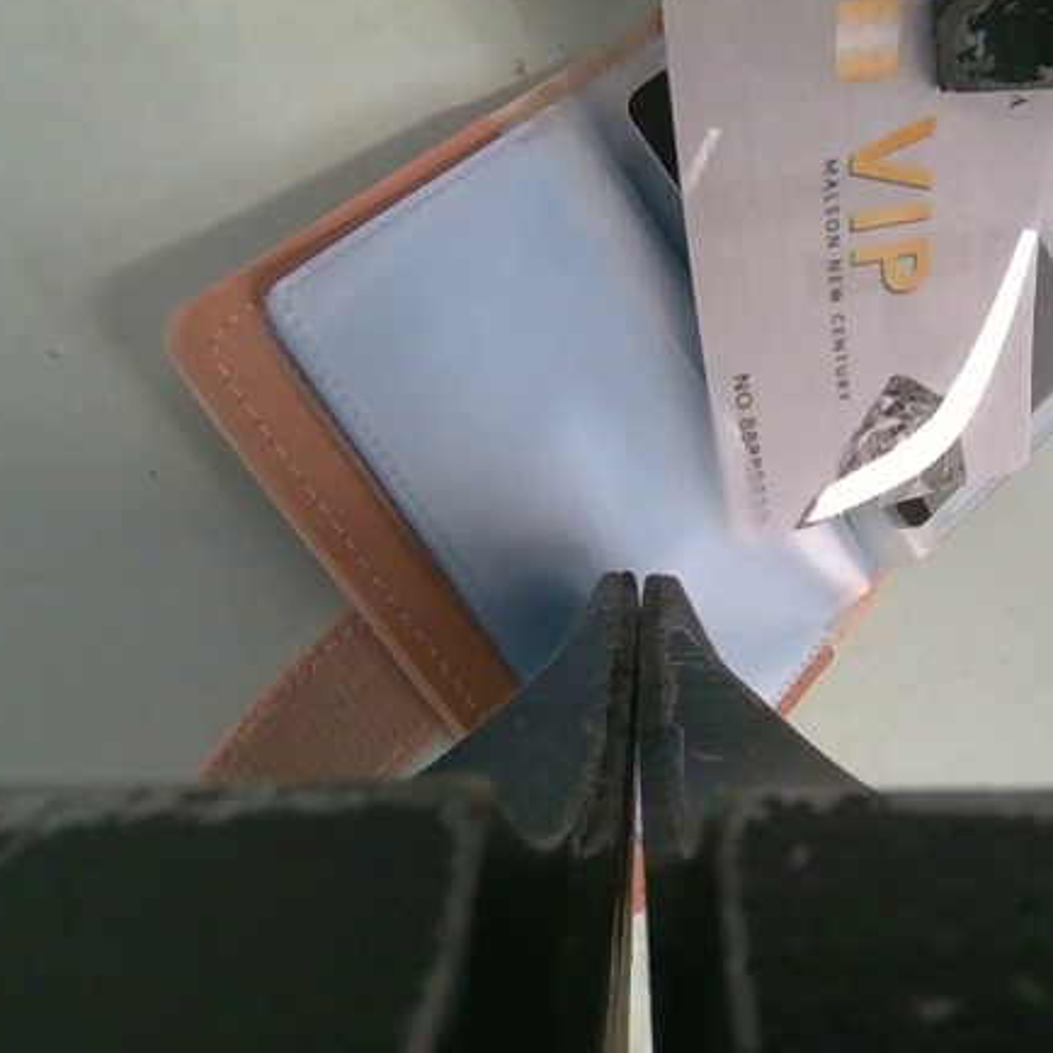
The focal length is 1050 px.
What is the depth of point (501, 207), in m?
0.14
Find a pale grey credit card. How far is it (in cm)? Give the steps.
Location: (862, 180)
Endpoints: (690, 259), (1037, 219)
Apparent size = sqrt((1037 - 690)**2 + (259 - 219)**2) = 349 px
Physical size ~ 5.1 cm
Distance = focal length * physical size / apparent size = 1050 * 5.1 / 349 = 15.3 cm
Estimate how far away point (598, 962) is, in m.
0.06
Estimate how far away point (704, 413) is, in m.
0.16
